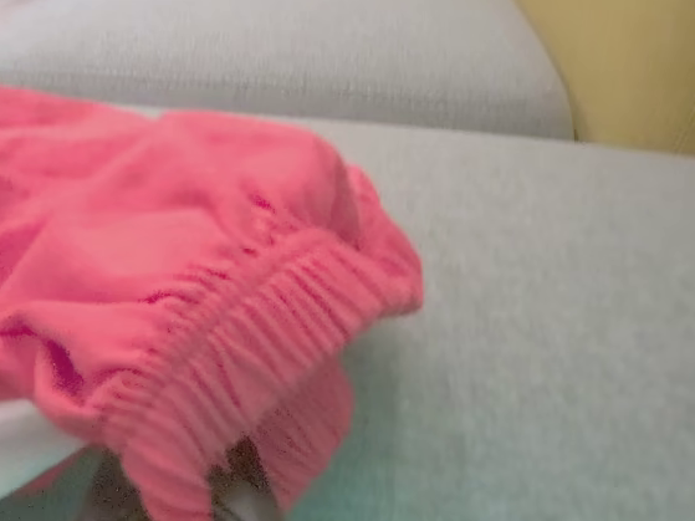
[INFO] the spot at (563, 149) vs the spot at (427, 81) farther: The spot at (427, 81).
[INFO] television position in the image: No television in view.
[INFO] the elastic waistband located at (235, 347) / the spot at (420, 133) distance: 26.7 cm.
